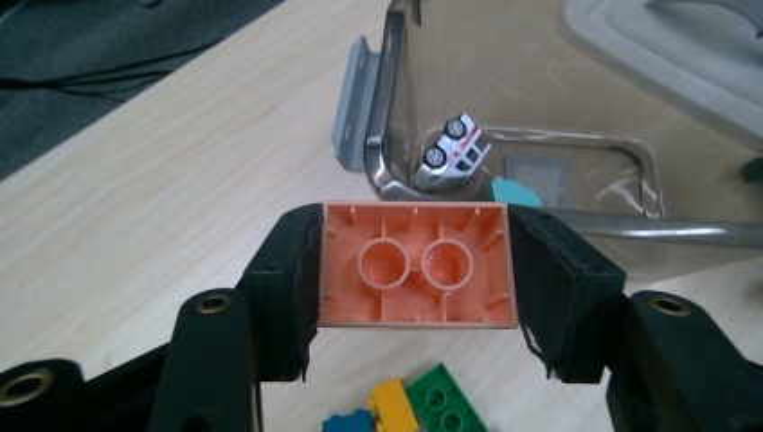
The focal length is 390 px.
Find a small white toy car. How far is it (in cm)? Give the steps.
Location: (452, 161)
Endpoints: (434, 145), (474, 175)
Apparent span = √((474 − 434)² + (175 − 145)²) = 50 px
Physical span ≈ 3.8 cm
Distance from the camera = focal length × physical span ÷ apparent span = 390 × 3.8 ÷ 50 = 29.6 cm
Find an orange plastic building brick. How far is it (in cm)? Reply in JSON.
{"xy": [393, 414], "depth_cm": 23.2}
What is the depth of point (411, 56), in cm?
26.1
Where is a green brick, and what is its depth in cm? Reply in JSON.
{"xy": [443, 409], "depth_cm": 24.1}
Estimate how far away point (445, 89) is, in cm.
36.6
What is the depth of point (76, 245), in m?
0.328
